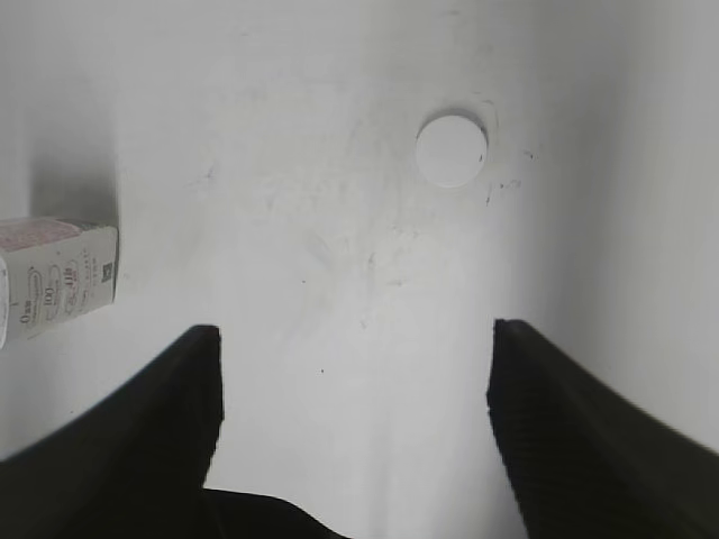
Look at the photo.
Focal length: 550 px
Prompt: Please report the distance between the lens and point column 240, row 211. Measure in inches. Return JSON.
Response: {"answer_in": 13.1}

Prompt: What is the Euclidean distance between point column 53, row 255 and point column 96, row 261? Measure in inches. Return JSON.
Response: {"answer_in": 1.4}

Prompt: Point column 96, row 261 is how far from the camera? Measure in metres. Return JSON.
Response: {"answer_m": 0.325}

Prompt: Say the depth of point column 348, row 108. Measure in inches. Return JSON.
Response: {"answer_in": 12.2}

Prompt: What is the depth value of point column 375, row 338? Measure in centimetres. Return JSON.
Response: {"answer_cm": 33.7}

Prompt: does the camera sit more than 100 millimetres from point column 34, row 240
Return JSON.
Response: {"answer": true}

